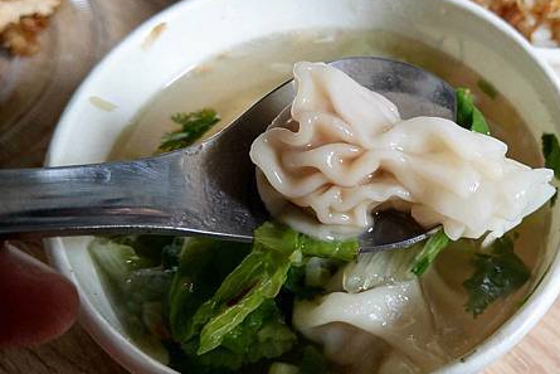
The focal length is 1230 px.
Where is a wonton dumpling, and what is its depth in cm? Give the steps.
Position in the image: (386, 166)
Opposite edges: (256, 139), (548, 197)
Span in the image = √((548 - 256)² + (197 - 139)²) = 298 px
Actual span ≈ 5.9 cm
Depth = focal length · actual span / span in the image = 1230 · 5.9 / 298 = 24.4 cm
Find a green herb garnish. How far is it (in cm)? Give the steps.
Position in the image: (495, 276)
Opposite edges: (468, 311), (512, 241)
Span in the image = √((512 - 468)² + (311 - 241)²) = 83 px
Actual span ≈ 1.8 cm
Depth = focal length · actual span / span in the image = 1230 · 1.8 / 83 = 26.7 cm
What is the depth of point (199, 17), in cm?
28.6
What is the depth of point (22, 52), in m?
0.34
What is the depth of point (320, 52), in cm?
30.4
